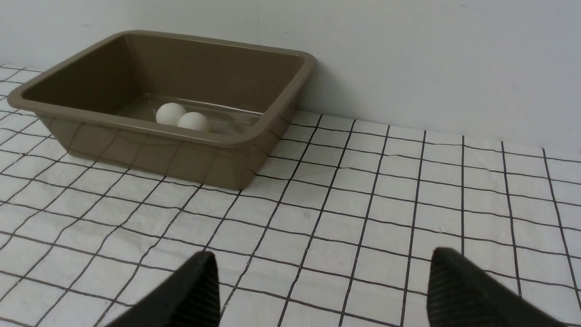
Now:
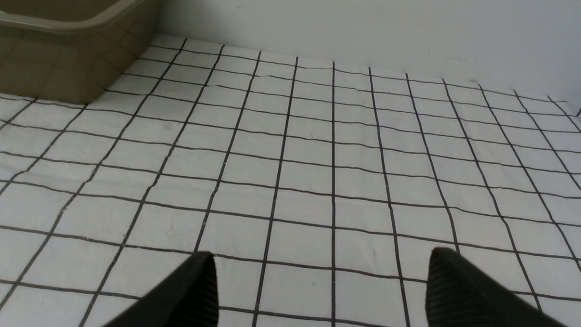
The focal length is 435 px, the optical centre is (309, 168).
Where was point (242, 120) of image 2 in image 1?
[372, 208]
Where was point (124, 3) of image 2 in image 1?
[276, 107]
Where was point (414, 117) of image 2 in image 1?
[552, 206]
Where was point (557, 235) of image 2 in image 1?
out of view
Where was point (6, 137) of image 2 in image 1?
[180, 224]
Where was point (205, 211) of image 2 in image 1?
[340, 313]
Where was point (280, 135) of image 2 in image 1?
[409, 226]
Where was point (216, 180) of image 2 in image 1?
[349, 278]
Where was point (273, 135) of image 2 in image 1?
[402, 226]
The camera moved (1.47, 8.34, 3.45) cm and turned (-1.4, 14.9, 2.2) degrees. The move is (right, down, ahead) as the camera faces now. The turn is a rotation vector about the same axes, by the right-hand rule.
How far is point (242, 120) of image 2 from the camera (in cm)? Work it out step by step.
Same point in image 1: (372, 208)
Lens distortion: small
With the camera's turn undone = (372, 208) rotated by (1.4, -14.9, -2.2) degrees = (260, 197)
Disparity in y = 197 - 120 = 77 px
Pixels from centre = 197 - 168 = 29 px
Depth = (focal length * move down - pixels from centre * move ahead) / disparity = (435 * 8.34 - 29 * 3.45) / 77 = (3627.9 - 100.05) / 77 = 3527.85 / 77 = 45.8 cm
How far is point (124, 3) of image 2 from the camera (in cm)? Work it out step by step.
Same point in image 1: (276, 107)
Lens distortion: small
With the camera's turn undone = (276, 107) rotated by (1.4, -14.9, -2.2) degrees = (154, 96)
Disparity in y = 96 - 3 = 93 px
Pixels from centre = 96 - 168 = -72 px
Depth = (focal length * move down - pixels from centre * move ahead) / disparity = (435 * 8.34 - (-72) * 3.45) / 93 = (3627.9 - (-248.4)) / 93 = 3876.3 / 93 = 41.7 cm
